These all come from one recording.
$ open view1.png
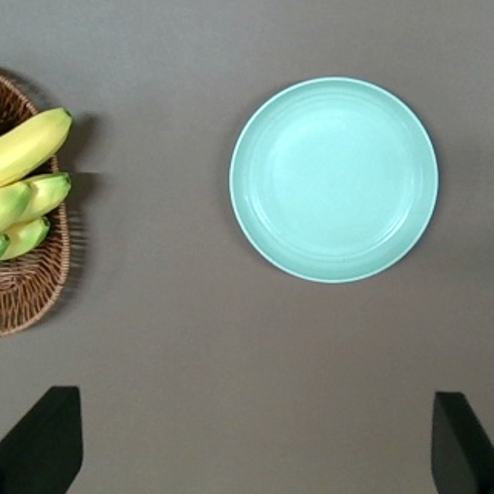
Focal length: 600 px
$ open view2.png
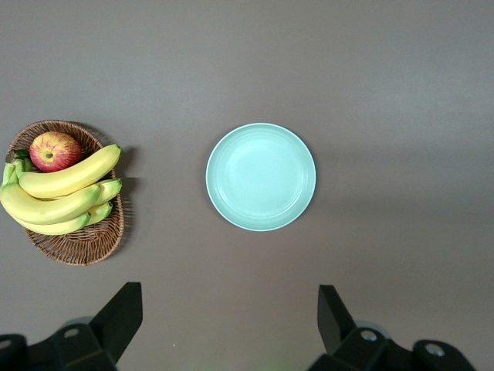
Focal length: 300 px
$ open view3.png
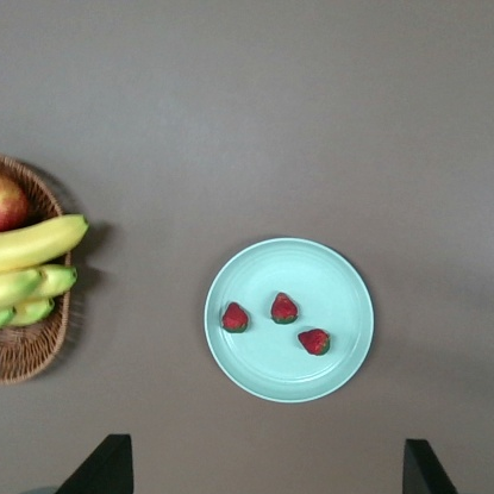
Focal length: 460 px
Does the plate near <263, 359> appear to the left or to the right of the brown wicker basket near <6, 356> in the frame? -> right
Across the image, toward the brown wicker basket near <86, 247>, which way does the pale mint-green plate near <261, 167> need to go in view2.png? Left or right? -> left
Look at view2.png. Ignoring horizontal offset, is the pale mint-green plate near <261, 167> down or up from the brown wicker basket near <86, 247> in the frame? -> up
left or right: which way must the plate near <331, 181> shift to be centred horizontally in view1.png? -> left
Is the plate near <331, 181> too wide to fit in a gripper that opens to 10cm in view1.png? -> yes
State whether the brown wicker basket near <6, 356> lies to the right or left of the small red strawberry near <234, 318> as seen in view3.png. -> left
